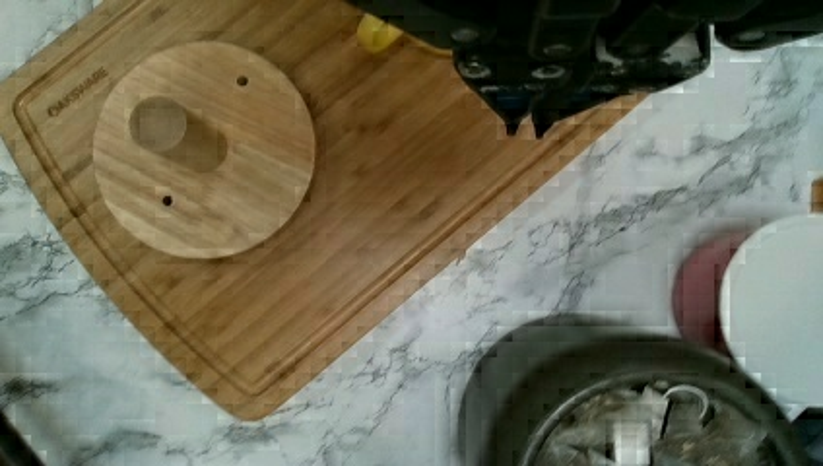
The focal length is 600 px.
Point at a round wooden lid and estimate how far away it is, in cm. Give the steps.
Position in the image: (204, 134)
Edges: (94, 150), (313, 150)
Span in pixels = 313 − 94 = 219 px
Real span ≈ 14.1 cm
Depth = focal length × real span ÷ span in pixels = 600 × 14.1 ÷ 219 = 38.6 cm
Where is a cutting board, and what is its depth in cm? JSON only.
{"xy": [253, 315], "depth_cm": 40.5}
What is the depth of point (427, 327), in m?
0.420
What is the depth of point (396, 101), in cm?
41.6
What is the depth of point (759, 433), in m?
0.273
